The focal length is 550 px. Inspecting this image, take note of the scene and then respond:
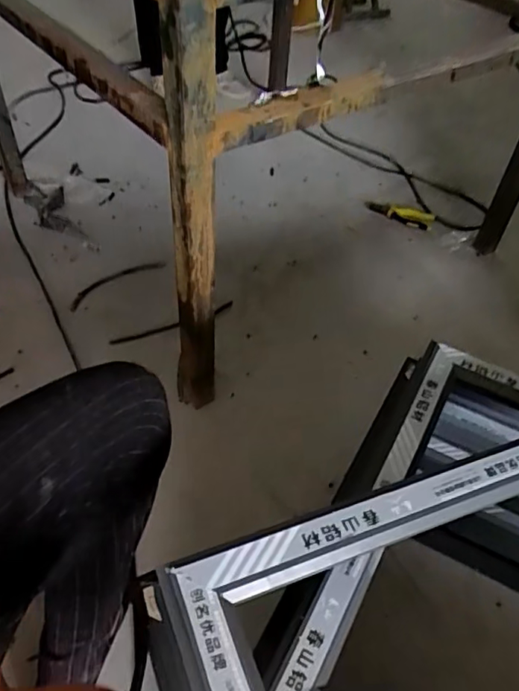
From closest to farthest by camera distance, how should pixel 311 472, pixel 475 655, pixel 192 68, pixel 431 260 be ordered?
1. pixel 192 68
2. pixel 475 655
3. pixel 311 472
4. pixel 431 260

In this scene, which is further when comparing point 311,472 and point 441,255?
point 441,255

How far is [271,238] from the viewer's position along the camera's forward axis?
1507 millimetres

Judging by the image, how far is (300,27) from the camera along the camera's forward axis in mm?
2092

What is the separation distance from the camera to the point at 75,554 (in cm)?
53.1

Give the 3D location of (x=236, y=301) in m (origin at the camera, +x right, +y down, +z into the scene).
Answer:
(-0.055, -0.102, 1.317)

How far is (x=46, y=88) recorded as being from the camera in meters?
1.782

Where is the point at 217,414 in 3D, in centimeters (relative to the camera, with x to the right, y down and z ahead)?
(-8.7, 14.3, 111.4)

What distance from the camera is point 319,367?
4.073 feet

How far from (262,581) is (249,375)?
799mm

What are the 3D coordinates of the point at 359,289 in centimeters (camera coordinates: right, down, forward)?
(24.5, -13.4, 136.2)

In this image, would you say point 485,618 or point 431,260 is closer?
point 485,618

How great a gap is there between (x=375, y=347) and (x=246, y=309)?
312 millimetres

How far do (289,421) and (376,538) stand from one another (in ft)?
2.016

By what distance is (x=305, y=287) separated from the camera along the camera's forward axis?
1369 millimetres

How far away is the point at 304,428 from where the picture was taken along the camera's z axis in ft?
3.474

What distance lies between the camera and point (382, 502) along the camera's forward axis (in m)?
0.477

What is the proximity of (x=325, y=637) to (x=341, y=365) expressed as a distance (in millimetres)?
819

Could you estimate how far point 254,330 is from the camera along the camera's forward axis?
4.128ft

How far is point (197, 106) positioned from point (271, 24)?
1648 mm

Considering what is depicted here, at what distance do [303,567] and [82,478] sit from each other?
0.220 m

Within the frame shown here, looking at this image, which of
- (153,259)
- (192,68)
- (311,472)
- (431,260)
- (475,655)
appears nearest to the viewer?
(192,68)

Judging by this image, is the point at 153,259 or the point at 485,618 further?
the point at 153,259
